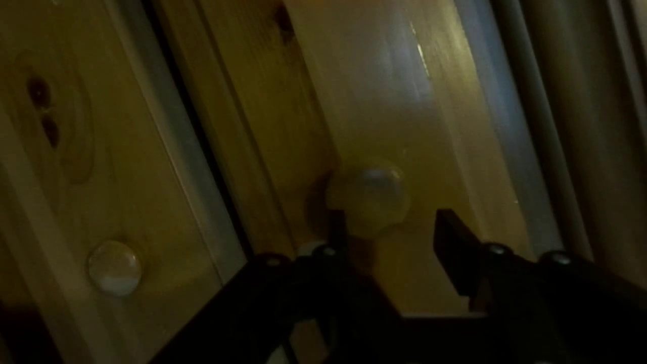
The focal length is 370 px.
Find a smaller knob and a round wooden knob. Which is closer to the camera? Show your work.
Smaller knob: at (114, 268), depth ≈ 28.2 cm
Round wooden knob: at (371, 194), depth ≈ 17.7 cm
Depths: 17.7 < 28.2
Closer: round wooden knob
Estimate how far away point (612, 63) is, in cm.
19.9
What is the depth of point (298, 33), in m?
0.183
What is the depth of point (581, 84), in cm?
21.2
